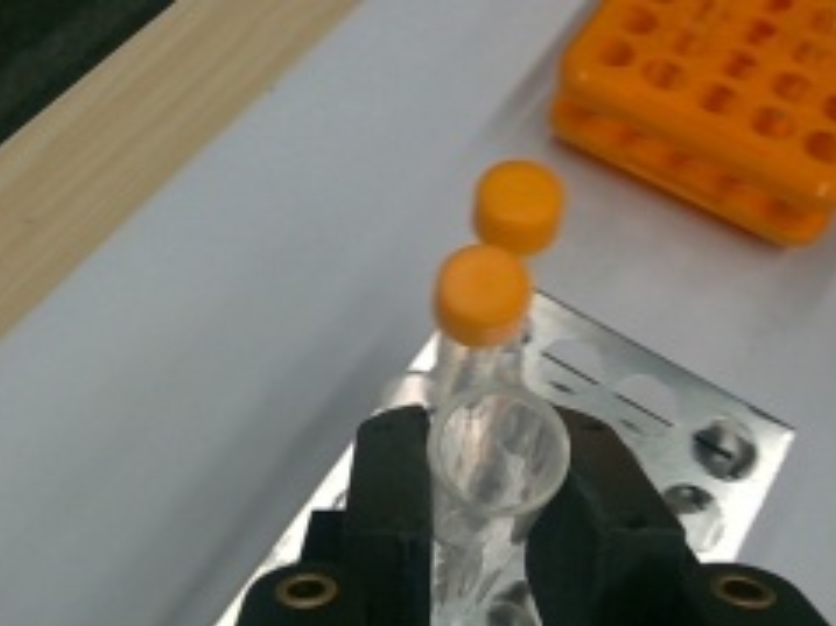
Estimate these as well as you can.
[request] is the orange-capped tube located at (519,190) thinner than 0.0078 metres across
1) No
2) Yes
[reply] 1) No
